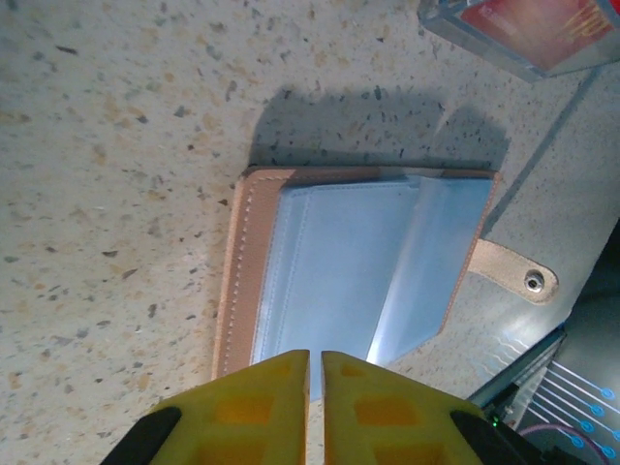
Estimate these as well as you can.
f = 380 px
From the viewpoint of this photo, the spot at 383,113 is 5.2 in away.
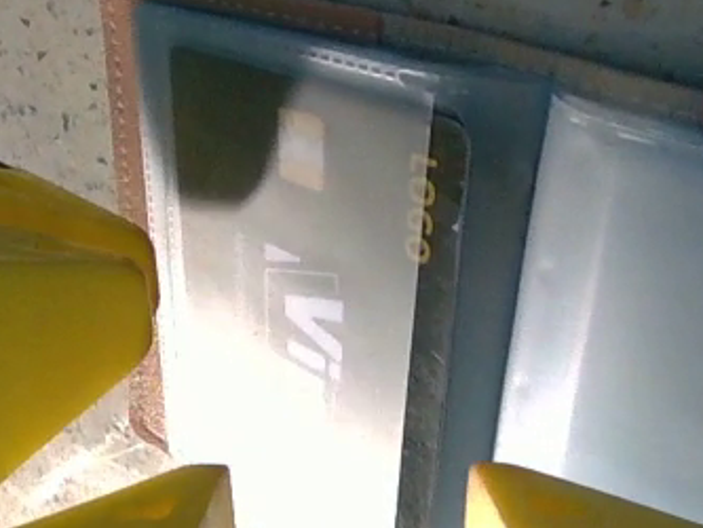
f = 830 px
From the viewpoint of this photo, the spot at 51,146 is 7.0 in away.
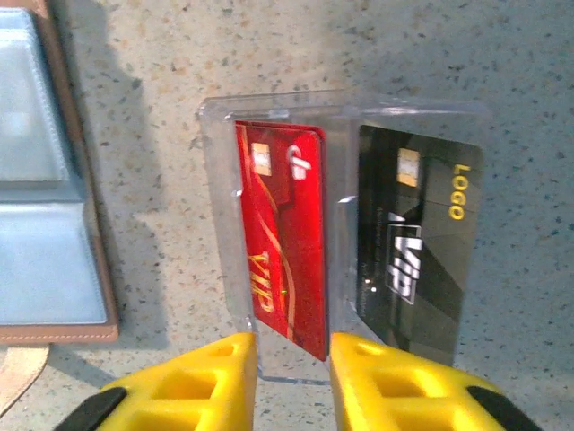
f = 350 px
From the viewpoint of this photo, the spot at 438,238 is 4.1 in away.
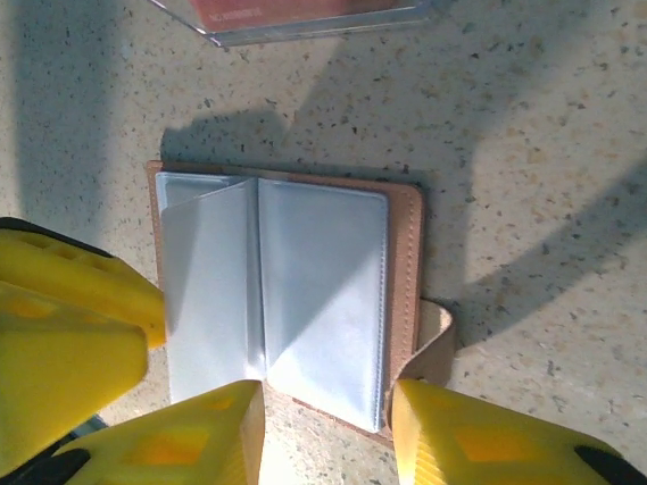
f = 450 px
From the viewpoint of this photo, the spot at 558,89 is 4.7 in away.
